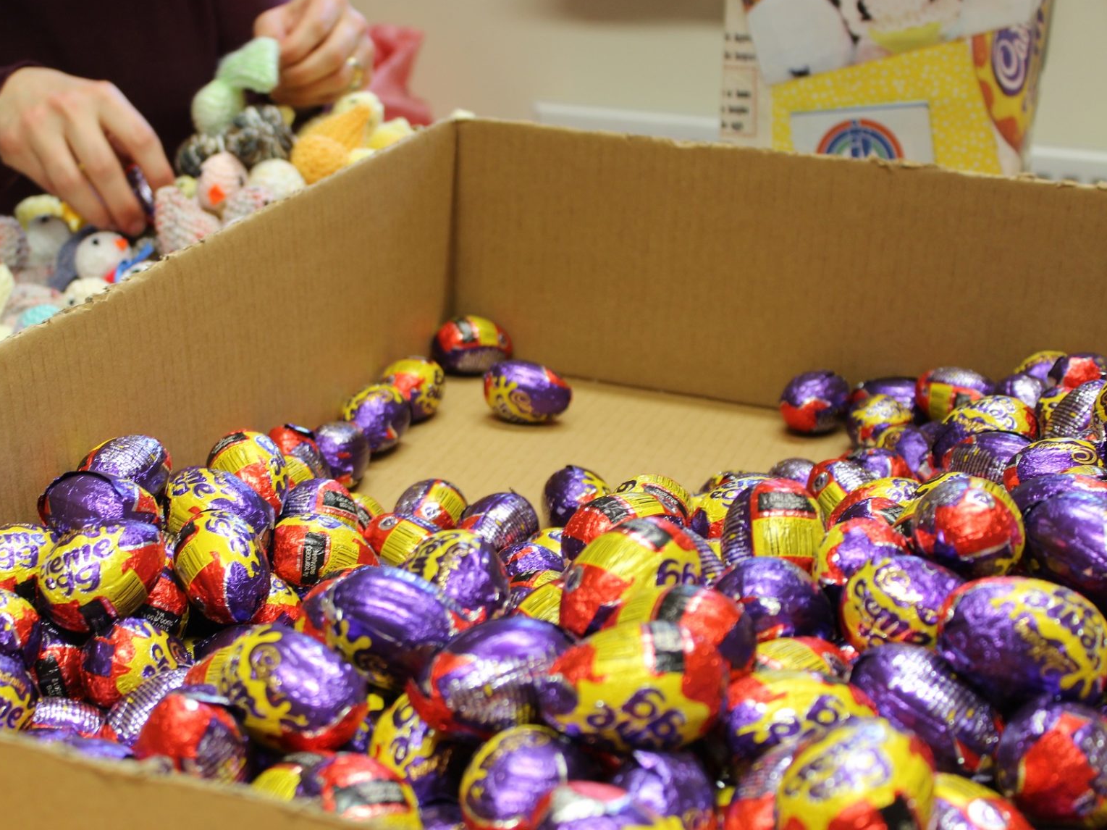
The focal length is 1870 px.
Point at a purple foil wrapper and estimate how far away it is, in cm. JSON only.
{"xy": [486, 677], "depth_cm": 67.6}
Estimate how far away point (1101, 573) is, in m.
0.713
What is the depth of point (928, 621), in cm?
71.9
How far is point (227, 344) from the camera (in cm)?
90.9
